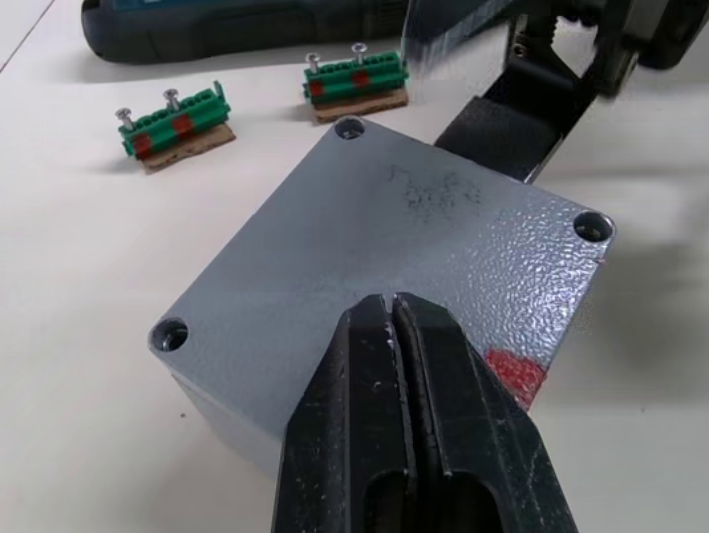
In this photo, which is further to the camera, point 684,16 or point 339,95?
point 339,95

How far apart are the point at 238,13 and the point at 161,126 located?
0.077m

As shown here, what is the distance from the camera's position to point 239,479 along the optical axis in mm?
142

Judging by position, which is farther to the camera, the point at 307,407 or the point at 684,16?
the point at 684,16

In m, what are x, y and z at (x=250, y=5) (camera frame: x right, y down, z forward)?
(-0.051, -0.127, 0.251)

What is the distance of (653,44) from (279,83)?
0.169m

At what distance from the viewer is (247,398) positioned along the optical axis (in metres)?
0.100

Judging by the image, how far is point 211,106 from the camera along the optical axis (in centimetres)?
22.6

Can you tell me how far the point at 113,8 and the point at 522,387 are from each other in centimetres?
26.5

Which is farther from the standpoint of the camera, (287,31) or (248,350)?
(287,31)

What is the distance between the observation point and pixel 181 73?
0.869 ft

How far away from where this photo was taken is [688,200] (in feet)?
0.636

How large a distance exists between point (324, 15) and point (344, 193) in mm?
166

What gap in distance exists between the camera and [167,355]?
10.6cm

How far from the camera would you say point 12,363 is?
6.67 inches

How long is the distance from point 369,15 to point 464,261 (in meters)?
0.186

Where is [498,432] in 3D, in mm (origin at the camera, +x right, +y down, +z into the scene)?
(17, 20, 63)

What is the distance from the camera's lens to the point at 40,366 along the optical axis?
16.8 centimetres

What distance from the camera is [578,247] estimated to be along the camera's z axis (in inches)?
4.57

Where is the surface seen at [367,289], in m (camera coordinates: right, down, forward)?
(0.003, 0.005, 0.113)

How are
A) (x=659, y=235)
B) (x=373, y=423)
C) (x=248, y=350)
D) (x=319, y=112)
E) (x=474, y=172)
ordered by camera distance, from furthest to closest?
(x=319, y=112) → (x=659, y=235) → (x=474, y=172) → (x=248, y=350) → (x=373, y=423)

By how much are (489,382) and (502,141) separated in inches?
4.45

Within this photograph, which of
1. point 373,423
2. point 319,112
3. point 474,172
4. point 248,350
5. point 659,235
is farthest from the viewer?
point 319,112
